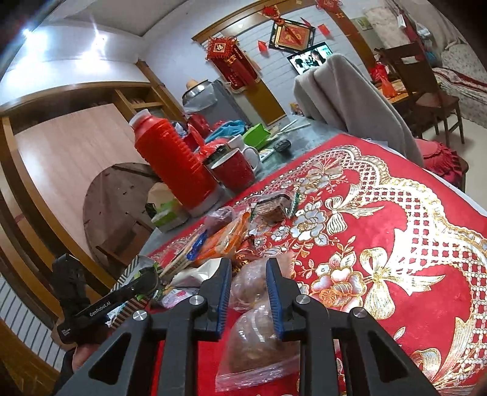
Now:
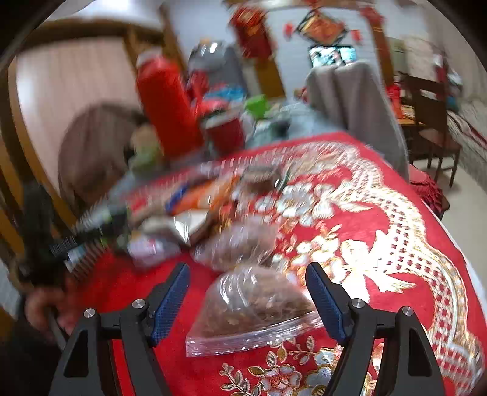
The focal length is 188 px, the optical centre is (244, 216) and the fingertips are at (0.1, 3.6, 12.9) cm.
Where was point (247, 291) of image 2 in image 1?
[262, 327]
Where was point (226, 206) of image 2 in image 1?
[242, 244]
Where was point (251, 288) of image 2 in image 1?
[266, 323]
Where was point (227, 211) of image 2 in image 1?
[244, 249]
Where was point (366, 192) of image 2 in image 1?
[376, 190]
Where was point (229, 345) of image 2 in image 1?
[256, 378]
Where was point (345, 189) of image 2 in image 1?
[355, 194]
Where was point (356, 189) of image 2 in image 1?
[366, 190]
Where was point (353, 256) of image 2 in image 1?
[374, 265]
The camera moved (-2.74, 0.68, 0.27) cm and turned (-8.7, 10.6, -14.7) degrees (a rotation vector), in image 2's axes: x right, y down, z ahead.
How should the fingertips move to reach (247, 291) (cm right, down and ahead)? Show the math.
In image 1: (262, 327)
Lens distortion: noticeable, but triangulation still works here
Corrected for the turn = (262, 327) rotated by (8.7, -10.6, 14.7) degrees = (204, 289)
Parallax in x = 204 - 247 = -43 px
Pixels from centre = 204 - 244 = -40 px
Depth = (focal length × move right - pixels from centre × move ahead) / parallax = (188 × (-2.74) - (-40) × 0.27) / (-43) = (-515.12 - (-10.8)) / (-43) = -504.32 / (-43) = 11.7 cm
Right of the camera ≈ 0.2 cm
Down from the camera ≈ 5.0 cm
Offset = (right, down, depth) - fingertips = (0.2, 5.0, 11.7) - (0.1, 3.6, 12.9) = (0.1, 1.4, -1.2) cm
Between the fingers? yes
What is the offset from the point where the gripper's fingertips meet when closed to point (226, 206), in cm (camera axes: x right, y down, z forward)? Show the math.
In image 1: (242, 244)
Lens distortion: small
Corrected for the turn = (242, 244) rotated by (8.7, -10.6, 14.7) degrees = (204, 210)
Parallax in x = 204 - 226 = -22 px
Pixels from centre = 204 - 244 = -40 px
Depth = (focal length × move right - pixels from centre × move ahead) / parallax = (188 × (-2.74) - (-40) × 0.27) / (-22) = (-515.12 - (-10.8)) / (-22) = -504.32 / (-22) = 22.9 cm
Right of the camera = (x - centre x) × depth / focal length = (226 - 244) × 22.9 / 188 = -2.2 cm
Down from the camera = (y - centre y) × depth / focal length = (206 - 216) × 22.9 / 188 = -1.2 cm
Offset = (right, down, depth) - fingertips = (-2.2, -1.2, 22.9) - (0.1, 3.6, 12.9) = (-2.3, -4.8, 10.0) cm
Between the fingers? no
